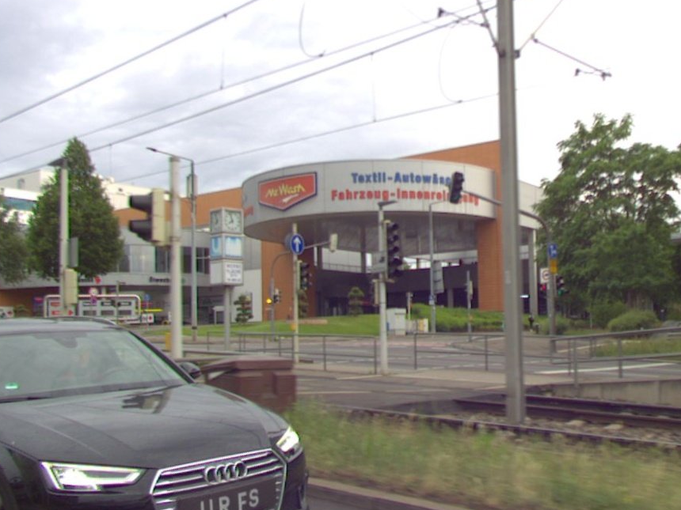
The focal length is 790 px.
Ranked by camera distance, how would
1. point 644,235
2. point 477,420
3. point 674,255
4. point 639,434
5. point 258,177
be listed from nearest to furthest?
point 639,434 → point 477,420 → point 644,235 → point 674,255 → point 258,177

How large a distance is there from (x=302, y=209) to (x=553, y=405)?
63.9 m

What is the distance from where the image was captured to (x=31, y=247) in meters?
57.6

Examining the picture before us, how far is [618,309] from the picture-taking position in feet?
142

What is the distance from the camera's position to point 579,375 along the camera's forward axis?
17.4m

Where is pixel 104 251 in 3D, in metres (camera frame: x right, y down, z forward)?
(-16.94, -0.14, 59.52)

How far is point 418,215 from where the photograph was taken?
3101 inches

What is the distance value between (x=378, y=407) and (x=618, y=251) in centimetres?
3074

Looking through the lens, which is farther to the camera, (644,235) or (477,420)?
(644,235)

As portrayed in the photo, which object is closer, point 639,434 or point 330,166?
point 639,434

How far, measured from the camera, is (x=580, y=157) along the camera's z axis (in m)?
50.7

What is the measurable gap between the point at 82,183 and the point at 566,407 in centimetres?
5211

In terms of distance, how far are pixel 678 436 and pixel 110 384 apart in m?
7.36

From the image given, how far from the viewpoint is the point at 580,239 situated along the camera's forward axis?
4900 centimetres

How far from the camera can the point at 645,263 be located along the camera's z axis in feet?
132

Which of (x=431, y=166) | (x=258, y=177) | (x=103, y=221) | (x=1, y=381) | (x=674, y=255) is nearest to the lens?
(x=1, y=381)

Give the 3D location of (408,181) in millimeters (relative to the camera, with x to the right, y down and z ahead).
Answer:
(6576, -6774, 75021)

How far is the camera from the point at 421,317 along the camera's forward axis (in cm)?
6761

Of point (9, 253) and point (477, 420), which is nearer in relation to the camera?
point (477, 420)

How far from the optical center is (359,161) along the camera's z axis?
7521cm

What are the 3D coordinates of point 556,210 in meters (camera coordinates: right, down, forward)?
(14.19, -2.85, 50.84)

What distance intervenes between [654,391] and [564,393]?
77.6 inches

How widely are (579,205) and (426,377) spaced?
111 ft
